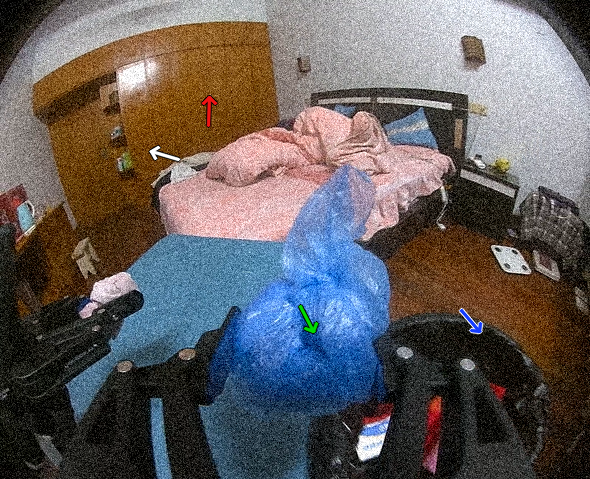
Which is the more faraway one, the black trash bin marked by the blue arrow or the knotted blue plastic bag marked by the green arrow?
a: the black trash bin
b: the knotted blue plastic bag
a

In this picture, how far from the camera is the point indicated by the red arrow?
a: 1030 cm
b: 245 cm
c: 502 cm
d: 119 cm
b

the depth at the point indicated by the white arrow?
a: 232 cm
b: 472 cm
a

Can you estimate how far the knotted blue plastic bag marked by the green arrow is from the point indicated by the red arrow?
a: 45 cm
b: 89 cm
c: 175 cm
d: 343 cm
d

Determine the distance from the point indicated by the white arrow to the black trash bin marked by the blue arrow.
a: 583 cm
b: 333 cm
b

